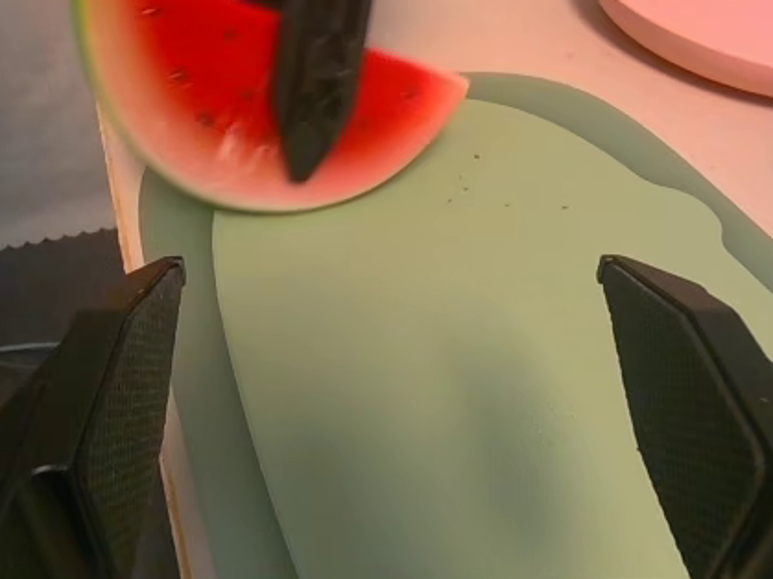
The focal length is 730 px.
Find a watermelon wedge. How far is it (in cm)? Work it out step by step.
Location: (179, 56)
Opposite edges: (208, 200), (274, 14)
Apparent size = √((274 - 208)² + (200 - 14)²) = 197 px
Real size ≈ 6.7 cm
Distance from the camera = focal length × real size / apparent size = 730 × 6.7 / 197 = 24.8 cm
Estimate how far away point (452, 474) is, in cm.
19.6
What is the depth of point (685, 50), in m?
0.345
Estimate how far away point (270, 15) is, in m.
0.239
